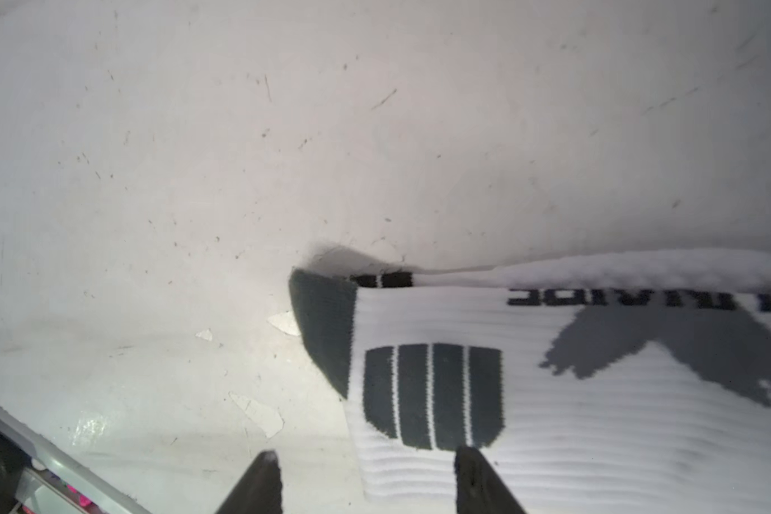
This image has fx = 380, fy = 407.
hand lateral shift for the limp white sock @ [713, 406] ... 11.5 centimeters to the right
